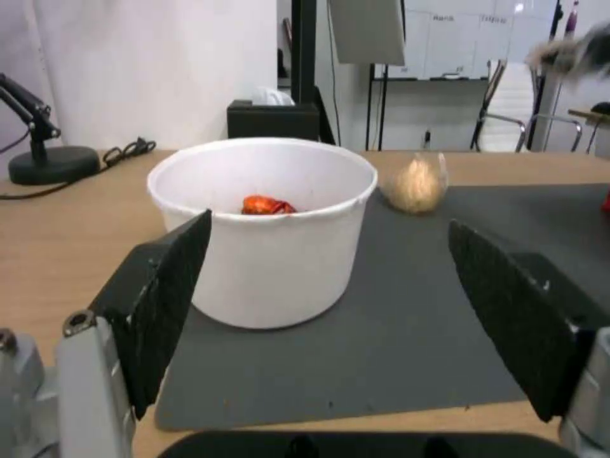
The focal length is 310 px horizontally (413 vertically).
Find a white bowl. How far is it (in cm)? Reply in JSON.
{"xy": [274, 271], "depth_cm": 24.9}
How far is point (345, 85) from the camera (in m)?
2.893
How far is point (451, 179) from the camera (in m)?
0.635
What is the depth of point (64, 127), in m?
0.748
